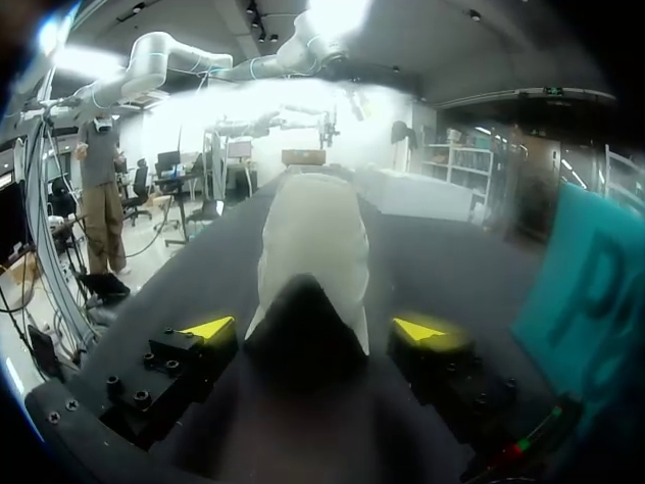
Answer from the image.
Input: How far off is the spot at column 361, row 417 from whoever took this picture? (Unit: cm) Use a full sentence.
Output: Seen from the camera, the spot at column 361, row 417 lies at a depth of 9.4 cm.
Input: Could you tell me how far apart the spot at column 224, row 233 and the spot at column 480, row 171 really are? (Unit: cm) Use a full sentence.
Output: The segment joining the spot at column 224, row 233 and the spot at column 480, row 171 has a length of 387.0 cm.
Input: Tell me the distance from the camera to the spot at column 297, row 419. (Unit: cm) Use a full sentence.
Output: In this image, the depth of the spot at column 297, row 419 is roughly 9.2 cm.
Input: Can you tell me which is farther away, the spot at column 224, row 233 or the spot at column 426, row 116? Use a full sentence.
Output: Of the spot at column 224, row 233 and the spot at column 426, row 116, the one sitting further away is the spot at column 426, row 116.
